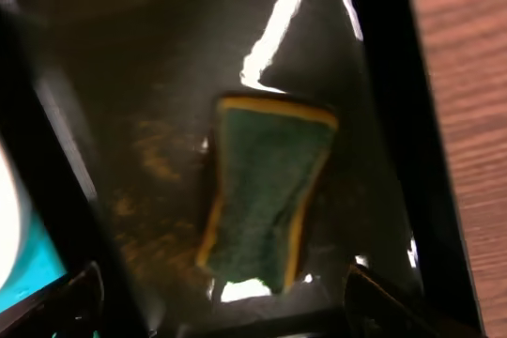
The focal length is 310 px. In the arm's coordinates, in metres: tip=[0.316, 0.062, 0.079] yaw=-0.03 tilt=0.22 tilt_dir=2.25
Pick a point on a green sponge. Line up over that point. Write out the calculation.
Green sponge: at (264, 192)
Going straight down, the gripper lands at: (239, 207)
Error right in the picture ≈ 0.012 m
Error up in the picture ≈ 0.009 m
Picture right, in the arm's axes = (cos(yaw), sin(yaw)) = (cos(-0.03), sin(-0.03)) = (1.000, -0.030)
Picture up, in the arm's axes = (-sin(yaw), cos(yaw)) = (0.030, 1.000)
Move = error right × picture right + error up × picture up = 0.012 × (1.000, -0.030) + 0.009 × (0.030, 1.000) = (0.012, 0.009) m
Target = tip + move = (0.316, 0.062) + (0.012, 0.009) = (0.328, 0.071) m
Length of the move = √(0.012² + 0.009²) = 0.015 m
Lined up to begin with (within 0.02 m)? 0.015 < 0.02, so yes
